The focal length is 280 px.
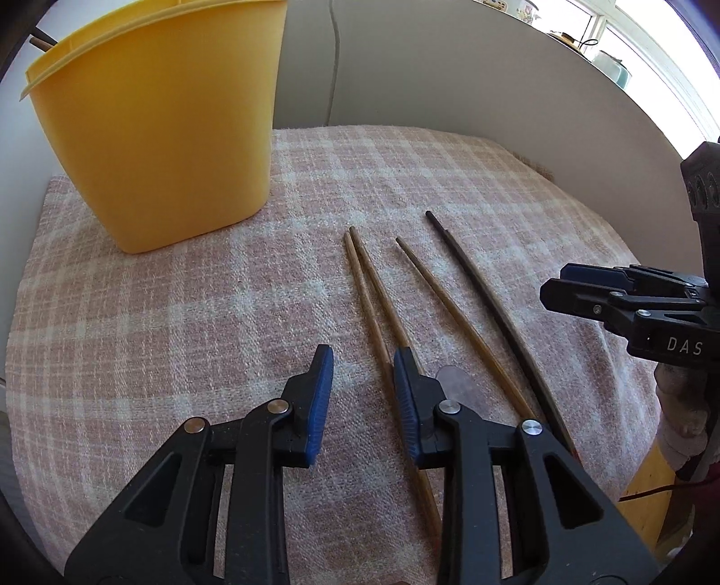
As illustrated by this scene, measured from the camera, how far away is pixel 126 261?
0.129m

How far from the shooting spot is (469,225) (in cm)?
19.4

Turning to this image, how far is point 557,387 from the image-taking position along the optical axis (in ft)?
0.445

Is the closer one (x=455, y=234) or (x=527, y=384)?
(x=527, y=384)

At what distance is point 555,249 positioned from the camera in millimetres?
205

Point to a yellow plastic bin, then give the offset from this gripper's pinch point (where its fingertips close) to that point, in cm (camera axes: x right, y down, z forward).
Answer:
[157, 121], offset (-8.2, -10.1, -5.5)

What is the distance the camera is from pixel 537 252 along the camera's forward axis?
0.646 feet

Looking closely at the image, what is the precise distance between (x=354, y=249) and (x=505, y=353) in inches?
4.27

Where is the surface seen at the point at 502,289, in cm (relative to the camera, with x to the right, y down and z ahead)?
(9.5, 0.3, 16.8)

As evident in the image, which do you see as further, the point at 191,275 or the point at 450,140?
the point at 450,140

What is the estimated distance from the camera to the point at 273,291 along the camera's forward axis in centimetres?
14.0

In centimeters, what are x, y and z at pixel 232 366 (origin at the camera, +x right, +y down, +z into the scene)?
(-5.9, 3.8, 11.6)

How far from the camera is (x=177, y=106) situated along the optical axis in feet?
0.251

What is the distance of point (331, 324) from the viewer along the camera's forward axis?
0.136m

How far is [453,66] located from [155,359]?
0.425 metres

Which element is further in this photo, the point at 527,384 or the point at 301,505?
the point at 527,384

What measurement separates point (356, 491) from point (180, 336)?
110 mm

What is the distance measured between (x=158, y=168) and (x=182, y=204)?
29 mm
